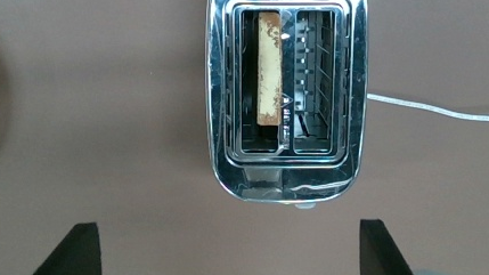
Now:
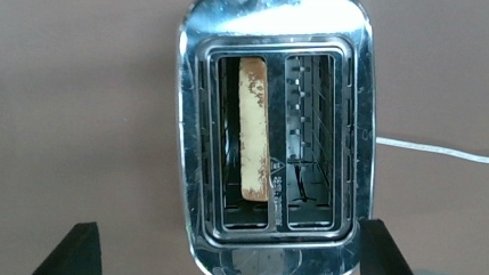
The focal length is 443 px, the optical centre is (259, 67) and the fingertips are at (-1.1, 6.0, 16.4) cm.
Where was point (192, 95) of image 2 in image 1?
[219, 40]
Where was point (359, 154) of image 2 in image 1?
[353, 92]
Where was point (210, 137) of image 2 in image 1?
[233, 76]
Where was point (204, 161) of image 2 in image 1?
[227, 96]
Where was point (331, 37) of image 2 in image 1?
out of view
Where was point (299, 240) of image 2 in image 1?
[302, 162]
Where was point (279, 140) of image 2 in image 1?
[289, 80]
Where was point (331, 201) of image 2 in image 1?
[329, 134]
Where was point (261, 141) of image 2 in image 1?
[276, 74]
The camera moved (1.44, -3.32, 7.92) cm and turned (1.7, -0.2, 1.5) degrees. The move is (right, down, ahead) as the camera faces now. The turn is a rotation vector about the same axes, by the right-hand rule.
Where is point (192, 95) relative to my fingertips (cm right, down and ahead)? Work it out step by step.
Match in image 1: (219, 40)
Lens distortion: small
With the camera's turn undone = (219, 40) rotated by (-1.7, 0.2, -1.5) degrees = (220, 54)
Shift in y = 54 − 95 = -41 px
Pixels from centre = 54 − 67 = -13 px
Depth = (focal length × move down − pixels from centre × move ahead) / shift = (443 × (-3.32) − (-13) × 7.92) / (-41) = (-1470.76 − (-102.96)) / (-41) = -1367.8 / (-41) = 33.4 cm
Right of the camera = (x − centre x) × depth / focal length = (192 − 259) × 33.4 / 443 = -5.1 cm
Down from the camera = (y − centre y) × depth / focal length = (95 − 67) × 33.4 / 443 = 2.1 cm
From the fingertips = (right, down, depth) − fingertips = (-5.1, 2.1, 33.4) − (-1.1, 6.0, 16.4) = (-4.0, -3.9, 17.0) cm
Is that point where the fingertips would close? no
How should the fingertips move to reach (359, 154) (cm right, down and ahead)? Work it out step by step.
Match in image 1: (353, 92)
Lens distortion: small
With the camera's turn undone = (353, 92) rotated by (-1.7, 0.2, -1.5) degrees = (356, 103)
Shift in y = 103 − 154 = -51 px
Pixels from centre = 103 − 67 = 36 px
Depth = (focal length × move down − pixels from centre × move ahead) / shift = (443 × (-3.32) − 36 × 7.92) / (-51) = (-1470.76 − 285.12) / (-51) = -1755.88 / (-51) = 34.4 cm
Right of the camera = (x − centre x) × depth / focal length = (359 − 259) × 34.4 / 443 = 7.8 cm
Down from the camera = (y − centre y) × depth / focal length = (154 − 67) × 34.4 / 443 = 6.8 cm
From the fingertips = (right, down, depth) − fingertips = (7.8, 6.8, 34.4) − (-1.1, 6.0, 16.4) = (8.9, 0.8, 18.0) cm
Is that point where the fingertips would close? no
